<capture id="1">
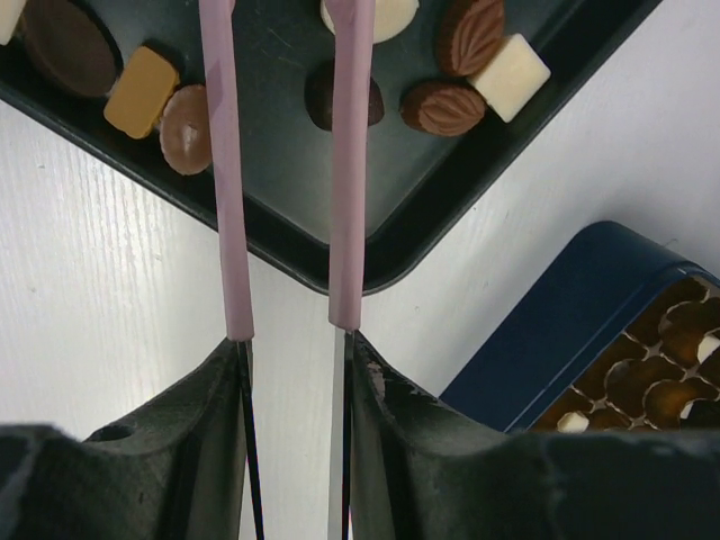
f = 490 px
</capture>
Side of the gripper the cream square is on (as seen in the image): right
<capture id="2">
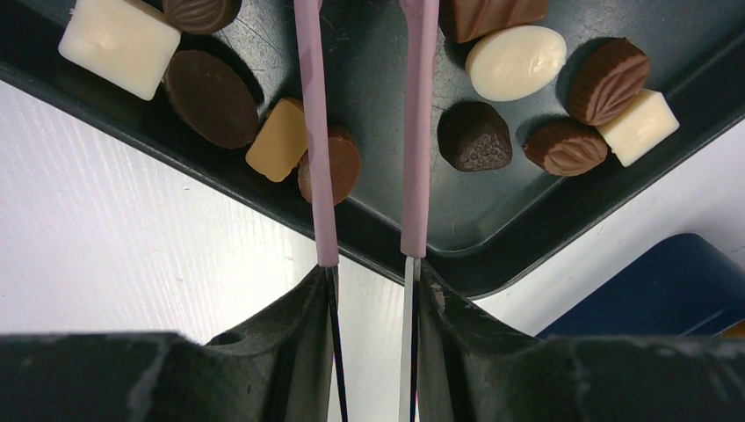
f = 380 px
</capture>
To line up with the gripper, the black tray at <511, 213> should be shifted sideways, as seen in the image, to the left.
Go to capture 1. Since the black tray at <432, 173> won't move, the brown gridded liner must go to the left in the image to meet it.
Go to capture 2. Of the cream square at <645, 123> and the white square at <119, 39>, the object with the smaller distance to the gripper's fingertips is the white square.
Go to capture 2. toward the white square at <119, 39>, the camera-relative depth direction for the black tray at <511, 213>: closer
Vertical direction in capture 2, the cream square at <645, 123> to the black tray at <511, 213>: down.
